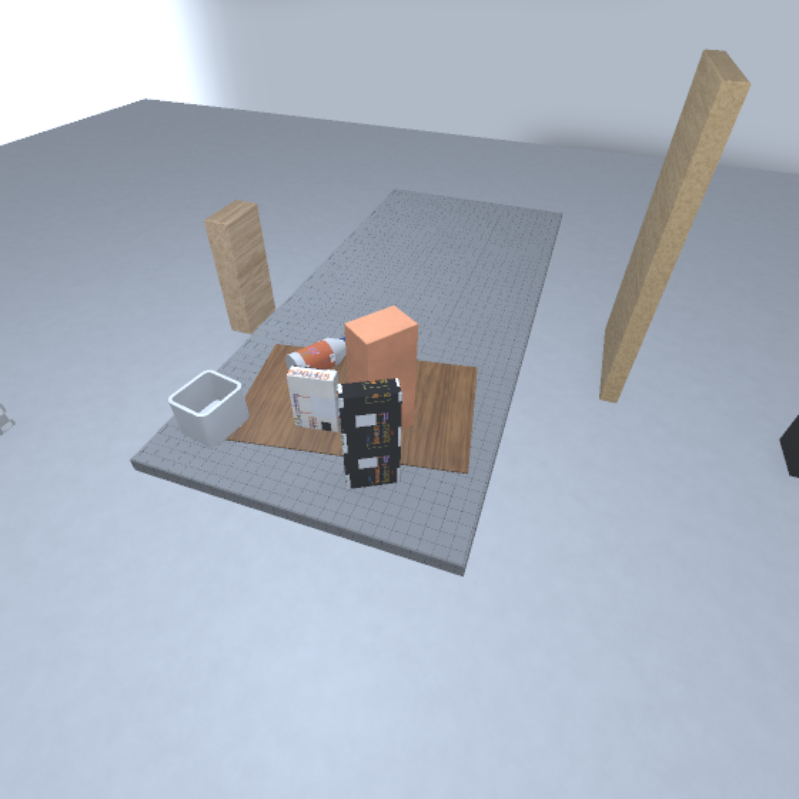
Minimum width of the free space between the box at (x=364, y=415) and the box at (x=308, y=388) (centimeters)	8.5 centimetres
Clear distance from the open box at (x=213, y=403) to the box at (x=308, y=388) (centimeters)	8.1 centimetres
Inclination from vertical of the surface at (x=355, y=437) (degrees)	0 degrees
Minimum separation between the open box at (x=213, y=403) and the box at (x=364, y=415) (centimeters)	20.0 centimetres
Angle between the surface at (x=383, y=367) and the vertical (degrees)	0 degrees
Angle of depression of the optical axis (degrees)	43 degrees
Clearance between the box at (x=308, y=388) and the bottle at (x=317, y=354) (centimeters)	7.2 centimetres
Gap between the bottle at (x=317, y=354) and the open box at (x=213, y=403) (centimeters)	10.4 centimetres
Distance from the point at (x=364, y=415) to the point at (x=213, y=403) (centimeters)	34.2 centimetres
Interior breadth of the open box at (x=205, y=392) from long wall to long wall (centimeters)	6.8 centimetres
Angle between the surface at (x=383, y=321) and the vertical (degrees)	90 degrees
